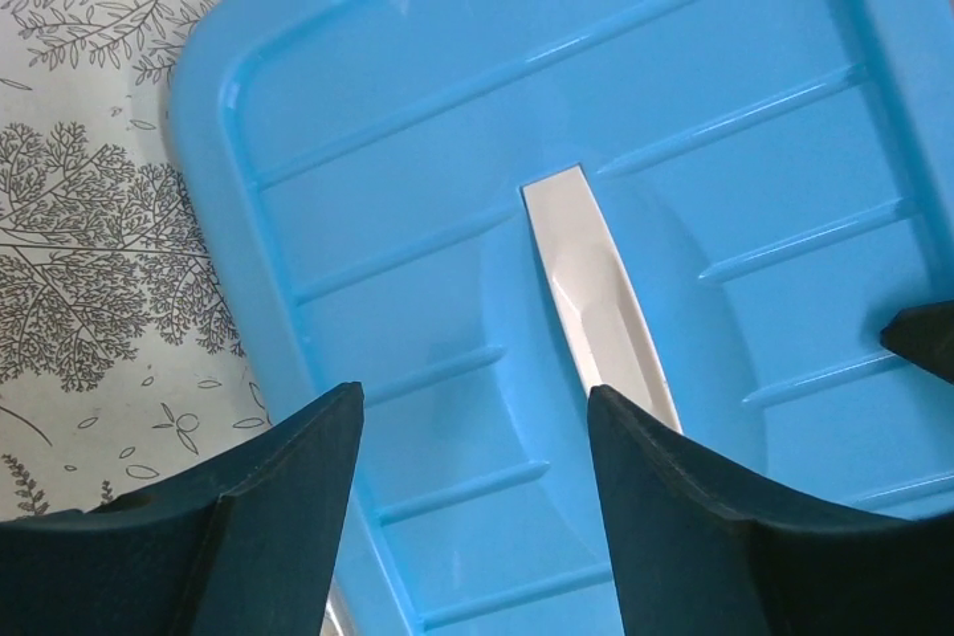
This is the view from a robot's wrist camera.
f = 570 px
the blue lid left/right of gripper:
right
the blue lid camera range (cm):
17.1
